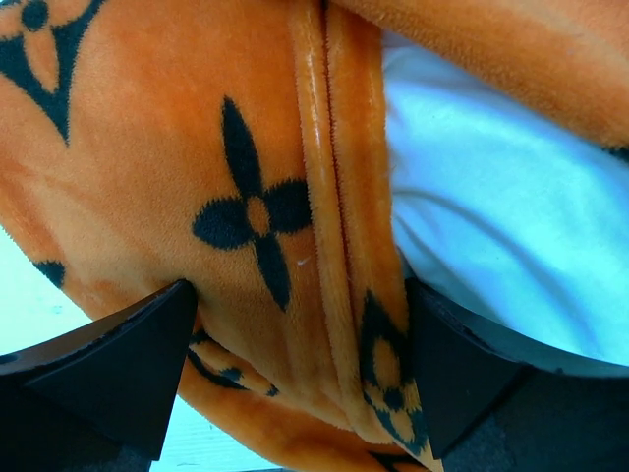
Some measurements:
Between the surface at [184, 209] and the surface at [353, 95], the nearer to the camera turns out to be the surface at [353, 95].
The camera is separated from the surface at [233, 161] by 12.6 cm.
In this image, the surface at [322, 190] is behind the surface at [28, 388] by roughly 5.5 cm.
Between the surface at [322, 190] and the surface at [233, 161], the distance is 3.2 cm.
distance from the surface at [34, 129] to the surface at [358, 218] is roughly 12.0 cm
The range from the camera to the surface at [34, 129] is 13.7 cm.
